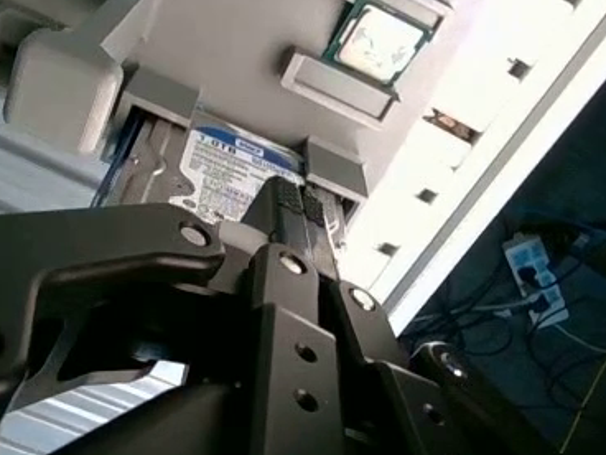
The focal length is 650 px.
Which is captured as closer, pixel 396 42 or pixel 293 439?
pixel 293 439

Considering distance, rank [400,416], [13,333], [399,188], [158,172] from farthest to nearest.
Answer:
[399,188], [158,172], [400,416], [13,333]

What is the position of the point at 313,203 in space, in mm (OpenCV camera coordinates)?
(2, -6, 165)

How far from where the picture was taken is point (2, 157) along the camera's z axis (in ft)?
1.16

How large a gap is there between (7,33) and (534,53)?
0.26 m

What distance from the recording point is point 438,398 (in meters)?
0.10

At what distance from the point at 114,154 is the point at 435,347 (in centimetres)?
20.6

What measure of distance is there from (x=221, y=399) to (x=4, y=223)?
3.9 centimetres

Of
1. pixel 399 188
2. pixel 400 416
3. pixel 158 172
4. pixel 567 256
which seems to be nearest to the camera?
pixel 400 416

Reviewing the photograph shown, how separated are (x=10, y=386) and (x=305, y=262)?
2.94 inches

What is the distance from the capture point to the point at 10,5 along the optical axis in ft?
1.01

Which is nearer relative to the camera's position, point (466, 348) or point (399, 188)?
point (399, 188)

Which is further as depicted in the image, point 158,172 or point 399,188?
point 399,188

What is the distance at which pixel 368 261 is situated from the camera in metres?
0.40

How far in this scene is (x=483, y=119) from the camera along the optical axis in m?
0.35

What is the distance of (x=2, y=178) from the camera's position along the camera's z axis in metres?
0.36

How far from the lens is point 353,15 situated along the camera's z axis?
0.31 meters

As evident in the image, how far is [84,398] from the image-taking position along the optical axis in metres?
0.45

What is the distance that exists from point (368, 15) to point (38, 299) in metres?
0.26

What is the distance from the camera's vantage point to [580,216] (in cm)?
131.2

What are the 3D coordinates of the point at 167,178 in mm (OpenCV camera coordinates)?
(-55, -19, 260)

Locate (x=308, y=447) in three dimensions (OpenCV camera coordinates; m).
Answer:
(0.001, 0.026, 0.077)

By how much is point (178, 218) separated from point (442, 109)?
0.26 m
